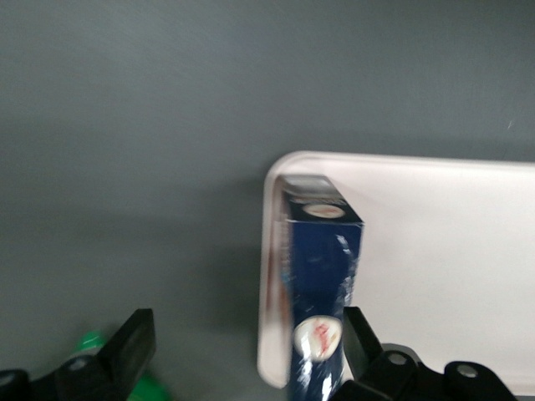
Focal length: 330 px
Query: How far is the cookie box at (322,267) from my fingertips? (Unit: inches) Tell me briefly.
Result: approx 1.8 in
